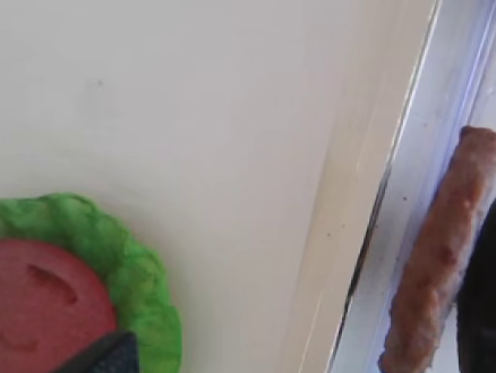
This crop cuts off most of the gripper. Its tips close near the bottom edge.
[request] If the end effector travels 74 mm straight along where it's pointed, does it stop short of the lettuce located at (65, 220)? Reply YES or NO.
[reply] YES
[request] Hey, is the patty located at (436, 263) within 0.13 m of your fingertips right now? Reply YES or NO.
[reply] YES
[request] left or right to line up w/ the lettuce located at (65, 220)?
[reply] Left, no doubt.
